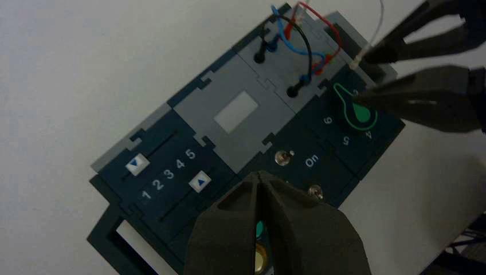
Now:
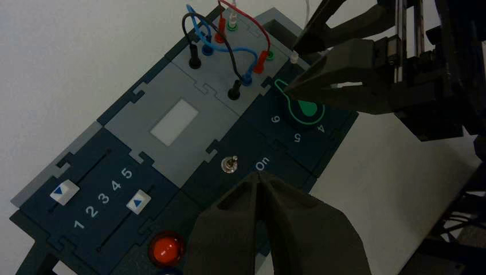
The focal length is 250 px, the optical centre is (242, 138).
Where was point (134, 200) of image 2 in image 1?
[198, 180]
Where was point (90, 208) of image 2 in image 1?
[156, 181]
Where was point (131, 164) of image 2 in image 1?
[195, 146]
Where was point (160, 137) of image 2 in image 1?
[222, 124]
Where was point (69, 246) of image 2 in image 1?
[137, 212]
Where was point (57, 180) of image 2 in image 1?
[130, 152]
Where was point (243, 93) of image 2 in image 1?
[301, 92]
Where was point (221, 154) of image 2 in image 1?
[276, 147]
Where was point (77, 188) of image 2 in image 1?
[148, 162]
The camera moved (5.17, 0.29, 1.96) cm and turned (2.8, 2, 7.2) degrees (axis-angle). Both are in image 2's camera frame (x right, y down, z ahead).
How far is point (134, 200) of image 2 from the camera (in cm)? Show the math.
Match in image 1: (198, 180)
Lens distortion: small
Corrected for the turn = (198, 180) rotated by (-2.8, -2, -7.2) degrees = (195, 199)
Parallax in x = 195 - 134 = 61 px
Pixels from centre = 195 - 242 = -47 px
Depth = (focal length * move right - pixels from centre * move ahead) / parallax = (250 * 5.17 - (-47) * 1.96) / 61 = (1292.5 - (-92.12)) / 61 = 1384.62 / 61 = 22.7 cm
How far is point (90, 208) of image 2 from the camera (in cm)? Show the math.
Match in image 1: (156, 181)
Lens distortion: small
Corrected for the turn = (156, 181) rotated by (-2.8, -2, -7.2) degrees = (152, 206)
Parallax in x = 152 - 90 = 62 px
Pixels from centre = 152 - 242 = -90 px
Depth = (focal length * move right - pixels from centre * move ahead) / parallax = (250 * 5.17 - (-90) * 1.96) / 62 = (1292.5 - (-176.4)) / 62 = 1468.9 / 62 = 23.7 cm
